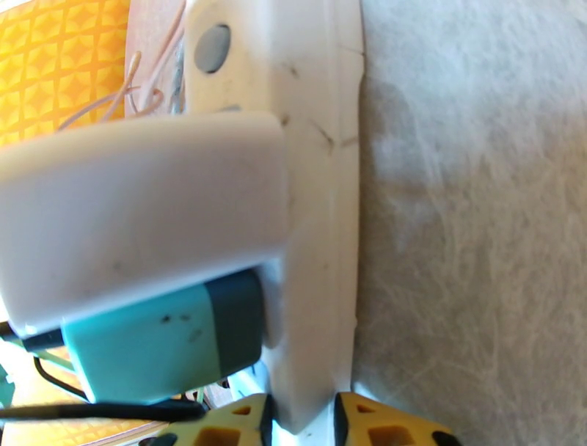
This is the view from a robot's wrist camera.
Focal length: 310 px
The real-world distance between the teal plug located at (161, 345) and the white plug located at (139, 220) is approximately 2.9 centimetres.
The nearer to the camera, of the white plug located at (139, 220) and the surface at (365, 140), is the white plug located at (139, 220).
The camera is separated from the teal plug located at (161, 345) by 5.7 centimetres.
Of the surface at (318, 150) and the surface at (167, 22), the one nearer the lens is the surface at (318, 150).
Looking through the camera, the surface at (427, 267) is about 6.7 centimetres away.
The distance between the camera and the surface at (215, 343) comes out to 6.6 centimetres.
